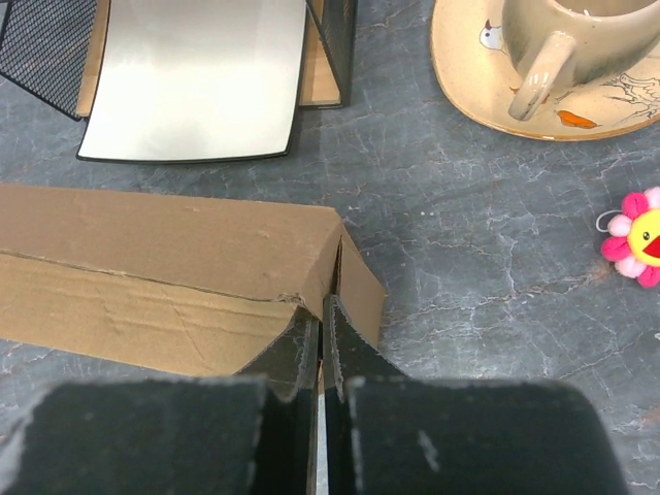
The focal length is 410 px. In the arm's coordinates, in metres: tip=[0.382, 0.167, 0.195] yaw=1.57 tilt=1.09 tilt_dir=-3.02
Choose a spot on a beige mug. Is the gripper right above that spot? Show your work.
Beige mug: pixel (578, 41)
Spot straight below the gripper: (372, 319)
Offset right in the picture ≈ 0.137 m
Offset up in the picture ≈ 0.159 m
Picture right, in the arm's axes = (cos(yaw), sin(yaw)) = (cos(1.57), sin(1.57)) = (0.001, 1.000)
Picture up, in the arm's axes = (-sin(yaw), cos(yaw)) = (-1.000, 0.001)
Move = offset right * picture right + offset up * picture up = 0.137 * (0.001, 1.000) + 0.159 * (-1.000, 0.001) = (-0.159, 0.137) m
Goal = tip + move = (0.382, 0.167) + (-0.159, 0.137) = (0.223, 0.304) m
Distance to move = sqrt((-0.159)^2 + 0.137^2) = 0.210 m
Lined up (within 0.02 m)? 0.210 >= 0.02, so no
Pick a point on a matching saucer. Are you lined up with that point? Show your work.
Matching saucer: pixel (473, 83)
Spot straight below the gripper: (372, 319)
Offset right in the picture ≈ 0.087 m
Offset up in the picture ≈ 0.187 m
Picture right, in the arm's axes = (cos(yaw), sin(yaw)) = (cos(1.57), sin(1.57)) = (0.001, 1.000)
Picture up, in the arm's axes = (-sin(yaw), cos(yaw)) = (-1.000, 0.001)
Move = offset right * picture right + offset up * picture up = 0.087 * (0.001, 1.000) + 0.187 * (-1.000, 0.001) = (-0.187, 0.087) m
Goal = tip + move = (0.382, 0.167) + (-0.187, 0.087) = (0.195, 0.254) m
Distance to move = sqrt((-0.187)^2 + 0.087^2) = 0.206 m
Lined up (within 0.02 m)? 0.206 >= 0.02, so no
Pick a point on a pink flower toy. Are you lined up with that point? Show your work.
Pink flower toy: pixel (646, 236)
Spot straight below the gripper: (372, 319)
Offset right in the picture ≈ 0.186 m
Offset up in the picture ≈ 0.051 m
Picture right, in the arm's axes = (cos(yaw), sin(yaw)) = (cos(1.57), sin(1.57)) = (0.001, 1.000)
Picture up, in the arm's axes = (-sin(yaw), cos(yaw)) = (-1.000, 0.001)
Move = offset right * picture right + offset up * picture up = 0.186 * (0.001, 1.000) + 0.051 * (-1.000, 0.001) = (-0.051, 0.186) m
Goal = tip + move = (0.382, 0.167) + (-0.051, 0.186) = (0.331, 0.353) m
Distance to move = sqrt((-0.051)^2 + 0.186^2) = 0.193 m
Lined up (within 0.02 m)? 0.193 >= 0.02, so no
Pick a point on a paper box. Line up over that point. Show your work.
Paper box: pixel (155, 258)
Spot straight below the gripper: (372, 319)
Offset right in the picture ≈ -0.060 m
Offset up in the picture ≈ 0.018 m
Picture right, in the arm's axes = (cos(yaw), sin(yaw)) = (cos(1.57), sin(1.57)) = (0.001, 1.000)
Picture up, in the arm's axes = (-sin(yaw), cos(yaw)) = (-1.000, 0.001)
Move = offset right * picture right + offset up * picture up = -0.060 * (0.001, 1.000) + 0.018 * (-1.000, 0.001) = (-0.018, -0.060) m
Goal = tip + move = (0.382, 0.167) + (-0.018, -0.060) = (0.364, 0.107) m
Distance to move = sqrt((-0.018)^2 + (-0.060)^2) = 0.063 m
Lined up to begin with (within 0.02 m)? 0.063 >= 0.02, so no
